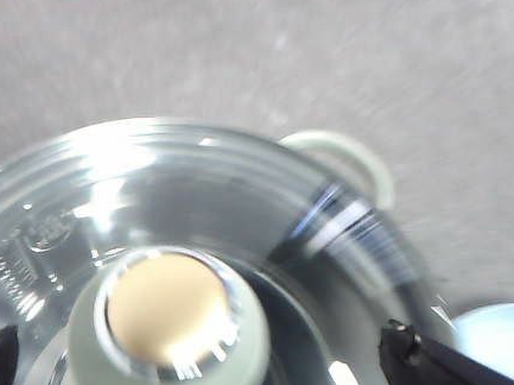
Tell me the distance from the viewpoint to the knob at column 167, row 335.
16.9 cm
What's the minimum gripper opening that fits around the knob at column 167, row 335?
3.8 cm
